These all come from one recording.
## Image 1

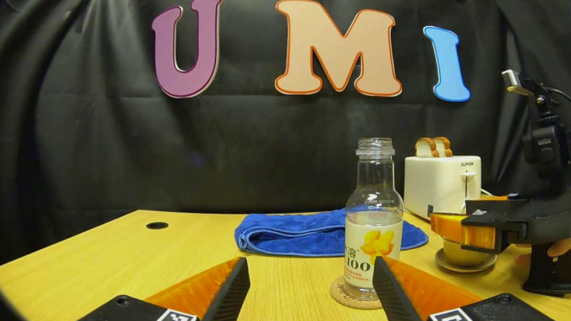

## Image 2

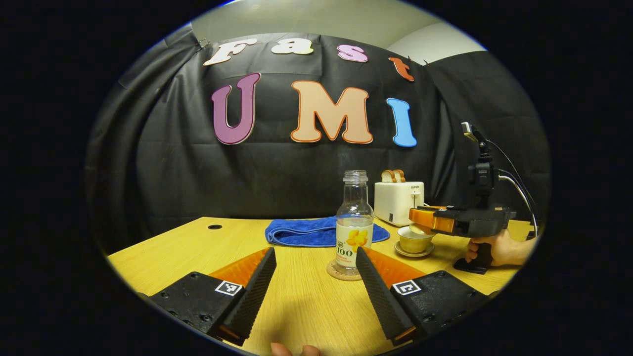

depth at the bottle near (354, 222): 8.4 inches
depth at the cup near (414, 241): 9.7 inches
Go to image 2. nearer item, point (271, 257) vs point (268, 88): point (271, 257)
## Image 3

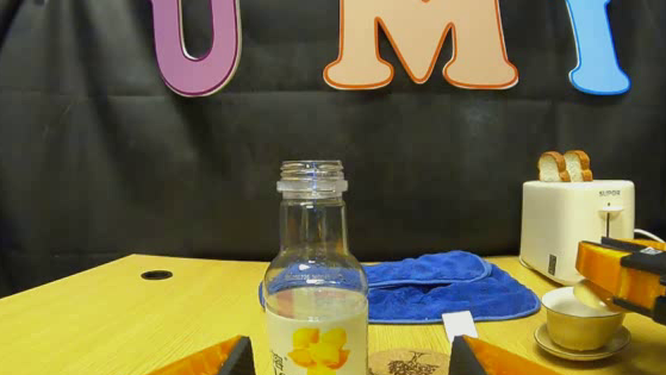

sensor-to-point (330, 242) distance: 7.9 inches
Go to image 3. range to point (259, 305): 18.6 inches
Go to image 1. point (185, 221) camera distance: 22.2 inches
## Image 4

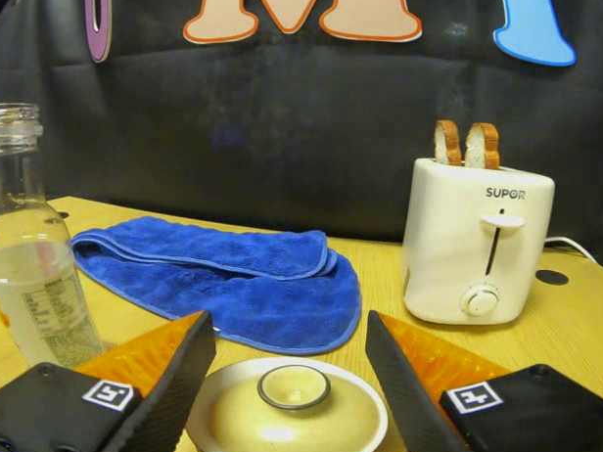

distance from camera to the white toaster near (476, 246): 10.0 inches
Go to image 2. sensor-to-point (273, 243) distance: 14.8 inches
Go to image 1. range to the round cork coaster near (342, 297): 9.1 inches
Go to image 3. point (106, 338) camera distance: 13.2 inches
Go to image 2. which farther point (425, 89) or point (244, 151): point (425, 89)
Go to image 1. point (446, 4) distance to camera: 23.4 inches
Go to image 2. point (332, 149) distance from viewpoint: 24.1 inches
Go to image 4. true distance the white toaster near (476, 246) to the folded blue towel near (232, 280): 10.2 inches
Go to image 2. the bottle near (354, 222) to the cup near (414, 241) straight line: 6.2 inches
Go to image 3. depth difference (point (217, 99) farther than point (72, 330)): 11.7 inches
